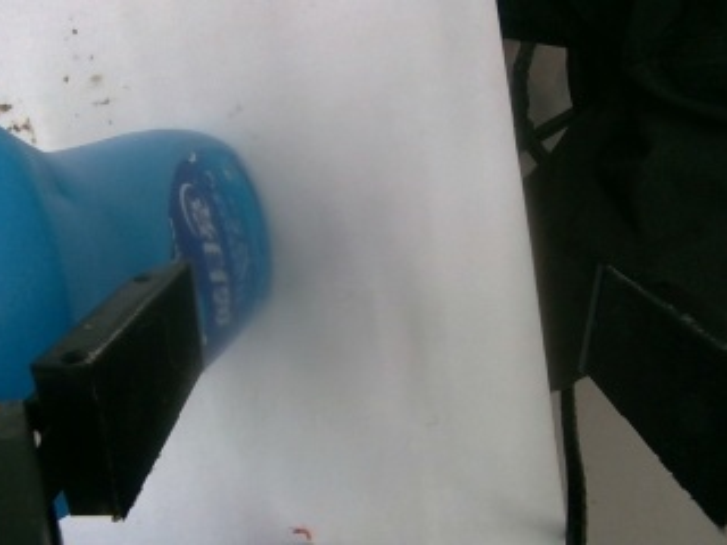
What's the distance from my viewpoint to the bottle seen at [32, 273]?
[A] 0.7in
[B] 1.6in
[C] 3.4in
C
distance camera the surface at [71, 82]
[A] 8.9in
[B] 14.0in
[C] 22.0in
A
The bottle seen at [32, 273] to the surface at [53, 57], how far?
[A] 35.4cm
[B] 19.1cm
B
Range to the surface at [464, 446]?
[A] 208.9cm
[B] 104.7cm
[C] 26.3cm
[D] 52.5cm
C
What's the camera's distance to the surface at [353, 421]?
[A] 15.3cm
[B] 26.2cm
B
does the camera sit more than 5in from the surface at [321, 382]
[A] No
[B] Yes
B
